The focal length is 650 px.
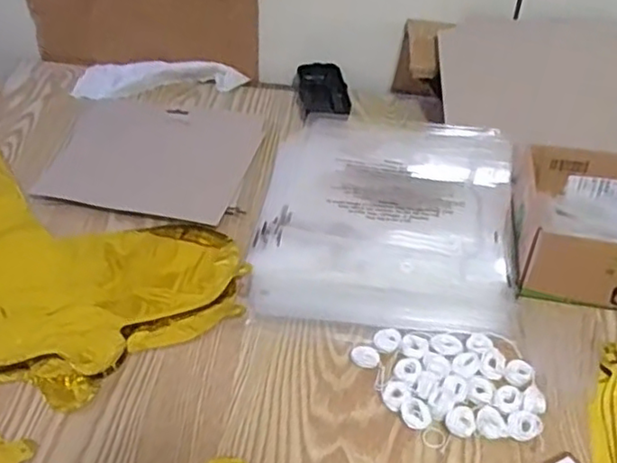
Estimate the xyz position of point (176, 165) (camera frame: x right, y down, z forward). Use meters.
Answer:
(-0.137, -0.068, 0.667)

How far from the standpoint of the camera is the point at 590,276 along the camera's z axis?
0.519 metres

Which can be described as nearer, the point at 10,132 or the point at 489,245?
the point at 489,245

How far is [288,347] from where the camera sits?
1.636 feet

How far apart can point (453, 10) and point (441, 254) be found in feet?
1.141

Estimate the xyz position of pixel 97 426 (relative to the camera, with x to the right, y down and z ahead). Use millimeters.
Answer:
(-146, 135, 439)

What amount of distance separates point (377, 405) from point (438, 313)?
0.102 metres

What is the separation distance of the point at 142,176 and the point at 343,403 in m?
0.324

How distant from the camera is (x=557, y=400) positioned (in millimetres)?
471

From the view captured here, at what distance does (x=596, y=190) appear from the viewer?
23.89 inches

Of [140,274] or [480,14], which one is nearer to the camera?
[140,274]

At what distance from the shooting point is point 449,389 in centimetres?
46.6

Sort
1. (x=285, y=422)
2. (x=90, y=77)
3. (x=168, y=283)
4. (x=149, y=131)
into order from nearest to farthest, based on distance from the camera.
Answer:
(x=285, y=422), (x=168, y=283), (x=149, y=131), (x=90, y=77)

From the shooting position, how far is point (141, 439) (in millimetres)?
434

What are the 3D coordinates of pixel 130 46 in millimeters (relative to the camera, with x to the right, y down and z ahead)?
(-231, -238, 839)

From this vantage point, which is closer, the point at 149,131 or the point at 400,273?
the point at 400,273

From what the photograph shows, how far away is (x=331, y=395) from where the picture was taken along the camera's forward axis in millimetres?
468

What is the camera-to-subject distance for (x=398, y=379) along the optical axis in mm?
470

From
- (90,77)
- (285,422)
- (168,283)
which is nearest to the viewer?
(285,422)

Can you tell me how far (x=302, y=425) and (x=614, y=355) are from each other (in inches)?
9.59

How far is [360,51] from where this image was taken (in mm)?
806

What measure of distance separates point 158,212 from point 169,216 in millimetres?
12

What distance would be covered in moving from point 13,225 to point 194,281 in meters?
0.191
